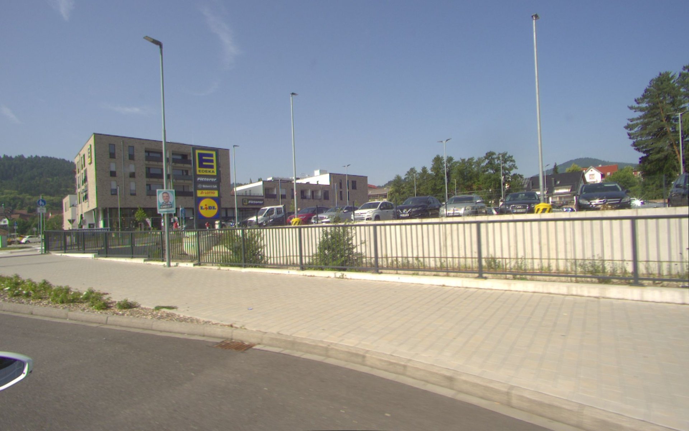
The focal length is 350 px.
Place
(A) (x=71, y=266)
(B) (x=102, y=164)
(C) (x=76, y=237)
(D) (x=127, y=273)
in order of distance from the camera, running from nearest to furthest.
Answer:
(D) (x=127, y=273)
(A) (x=71, y=266)
(C) (x=76, y=237)
(B) (x=102, y=164)

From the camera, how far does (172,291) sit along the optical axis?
7.99 m

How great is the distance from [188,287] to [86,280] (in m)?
4.06

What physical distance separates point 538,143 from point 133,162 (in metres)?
67.9

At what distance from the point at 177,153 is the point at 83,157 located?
1872 centimetres

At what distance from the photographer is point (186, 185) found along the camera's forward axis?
72274mm

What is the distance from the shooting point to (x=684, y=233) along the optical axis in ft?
38.5

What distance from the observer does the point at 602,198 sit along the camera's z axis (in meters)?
13.1

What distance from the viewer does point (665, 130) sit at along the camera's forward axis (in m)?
62.0

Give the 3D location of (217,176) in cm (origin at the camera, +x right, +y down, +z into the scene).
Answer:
(-1277, -438, 3534)

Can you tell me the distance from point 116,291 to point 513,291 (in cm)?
874

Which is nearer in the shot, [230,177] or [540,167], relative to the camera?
[540,167]

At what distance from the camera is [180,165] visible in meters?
69.3

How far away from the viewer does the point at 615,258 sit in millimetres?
12755

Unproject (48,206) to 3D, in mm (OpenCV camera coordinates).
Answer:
(-17385, -859, 20706)

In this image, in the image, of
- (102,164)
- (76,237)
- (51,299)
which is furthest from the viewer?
(102,164)

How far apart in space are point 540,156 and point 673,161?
65.5m

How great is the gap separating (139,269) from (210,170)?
24.6 meters

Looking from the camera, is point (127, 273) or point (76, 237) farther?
point (76, 237)

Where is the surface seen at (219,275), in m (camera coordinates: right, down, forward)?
(-3.67, 1.49, 10.32)

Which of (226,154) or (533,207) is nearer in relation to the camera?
(533,207)

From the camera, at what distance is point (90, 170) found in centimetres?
6506

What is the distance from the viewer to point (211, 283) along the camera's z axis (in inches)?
348
